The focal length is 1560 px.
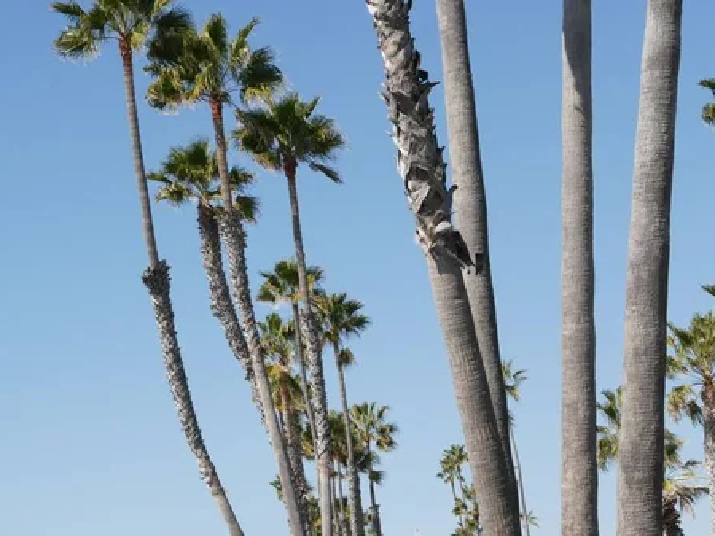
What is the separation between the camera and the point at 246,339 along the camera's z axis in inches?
1609

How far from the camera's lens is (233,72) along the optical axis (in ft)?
128

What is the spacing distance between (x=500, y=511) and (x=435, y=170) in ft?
8.72

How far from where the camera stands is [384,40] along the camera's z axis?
1261cm

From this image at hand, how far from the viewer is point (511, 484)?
39.2ft

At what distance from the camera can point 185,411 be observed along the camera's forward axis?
35412 mm

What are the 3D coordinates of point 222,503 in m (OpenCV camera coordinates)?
(-3.09, 5.38, 35.64)

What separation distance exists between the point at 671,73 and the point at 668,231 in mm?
1246

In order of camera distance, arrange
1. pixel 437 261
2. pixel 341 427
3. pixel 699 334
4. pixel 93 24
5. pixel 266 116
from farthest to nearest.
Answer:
pixel 341 427 > pixel 699 334 > pixel 266 116 > pixel 93 24 > pixel 437 261

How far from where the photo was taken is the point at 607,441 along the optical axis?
60002 mm

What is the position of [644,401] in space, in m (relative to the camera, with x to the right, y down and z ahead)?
(2.16, 1.01, 11.80)

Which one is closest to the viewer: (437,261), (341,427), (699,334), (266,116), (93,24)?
(437,261)

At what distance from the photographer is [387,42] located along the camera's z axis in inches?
495

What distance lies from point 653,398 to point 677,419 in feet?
146

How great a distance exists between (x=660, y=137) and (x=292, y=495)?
27340 millimetres

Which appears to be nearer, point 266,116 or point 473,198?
point 473,198

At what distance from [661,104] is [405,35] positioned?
2.10 meters

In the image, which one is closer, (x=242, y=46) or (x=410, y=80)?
(x=410, y=80)

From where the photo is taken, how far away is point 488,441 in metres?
11.7

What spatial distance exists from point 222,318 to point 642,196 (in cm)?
2976

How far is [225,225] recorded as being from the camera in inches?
1584

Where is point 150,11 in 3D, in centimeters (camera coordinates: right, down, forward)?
(-478, -592, 3602)

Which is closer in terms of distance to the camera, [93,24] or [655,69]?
[655,69]
